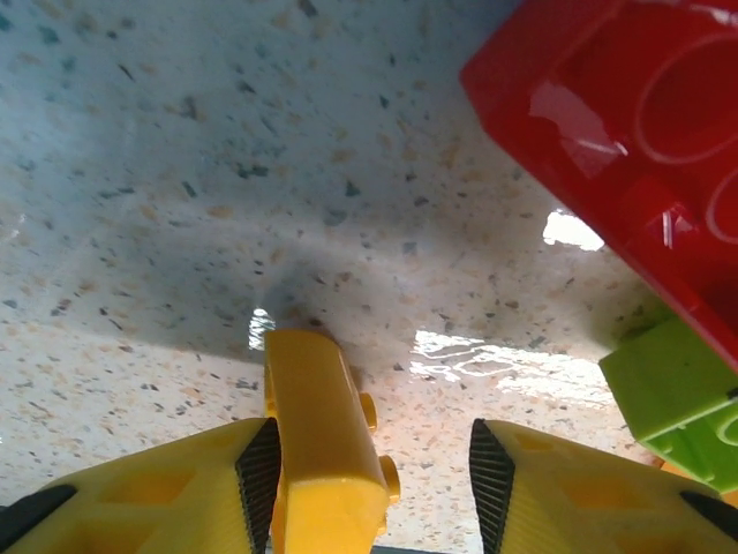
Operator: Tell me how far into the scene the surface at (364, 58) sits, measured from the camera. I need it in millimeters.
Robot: Looks like 62 millimeters.
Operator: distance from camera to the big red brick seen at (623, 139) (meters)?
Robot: The camera is 0.048 meters from the big red brick seen at (623, 139).
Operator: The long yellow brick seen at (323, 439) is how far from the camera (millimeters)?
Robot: It's roughly 75 millimeters from the lens.
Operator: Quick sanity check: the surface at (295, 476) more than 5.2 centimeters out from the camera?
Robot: Yes
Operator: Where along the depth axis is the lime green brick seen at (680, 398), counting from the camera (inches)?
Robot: The depth is 3.0 inches.
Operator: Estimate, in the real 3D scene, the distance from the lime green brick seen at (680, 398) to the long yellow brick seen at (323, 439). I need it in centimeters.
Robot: About 6.2 centimeters, straight-line.
